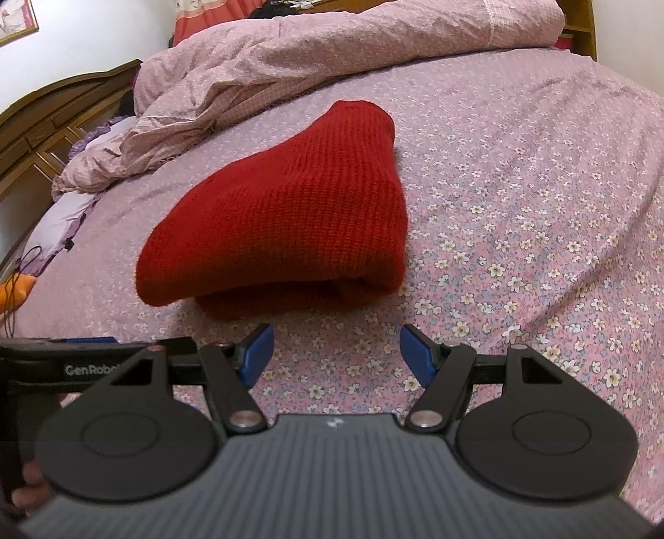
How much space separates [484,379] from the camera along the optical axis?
8.2 cm

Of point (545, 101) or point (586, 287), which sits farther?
point (545, 101)

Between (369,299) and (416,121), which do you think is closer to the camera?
(369,299)

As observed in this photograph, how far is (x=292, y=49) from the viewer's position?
61.1cm

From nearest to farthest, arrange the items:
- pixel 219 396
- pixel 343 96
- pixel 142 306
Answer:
pixel 219 396, pixel 142 306, pixel 343 96

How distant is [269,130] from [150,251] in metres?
0.43

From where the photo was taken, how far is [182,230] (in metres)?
0.22

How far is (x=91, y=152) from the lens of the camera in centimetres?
81.2

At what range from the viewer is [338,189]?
19.1 cm

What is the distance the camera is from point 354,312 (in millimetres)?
226

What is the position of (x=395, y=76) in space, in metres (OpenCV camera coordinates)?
(0.128, -0.391, 0.582)

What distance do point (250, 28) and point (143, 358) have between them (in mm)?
1396

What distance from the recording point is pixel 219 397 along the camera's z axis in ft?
0.21

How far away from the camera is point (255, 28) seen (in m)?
1.01

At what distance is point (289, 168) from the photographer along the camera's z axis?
0.22 m

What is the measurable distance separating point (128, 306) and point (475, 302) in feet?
1.21

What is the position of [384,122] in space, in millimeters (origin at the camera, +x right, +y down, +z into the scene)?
(49, -137, 291)

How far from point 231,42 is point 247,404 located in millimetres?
1309

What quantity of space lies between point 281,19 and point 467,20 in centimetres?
94.7

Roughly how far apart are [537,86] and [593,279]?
1.329 feet

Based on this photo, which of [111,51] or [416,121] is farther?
[111,51]

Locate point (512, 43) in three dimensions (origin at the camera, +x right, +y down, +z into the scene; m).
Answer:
(0.455, -0.553, 0.558)

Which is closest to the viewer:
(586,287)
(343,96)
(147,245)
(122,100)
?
(586,287)
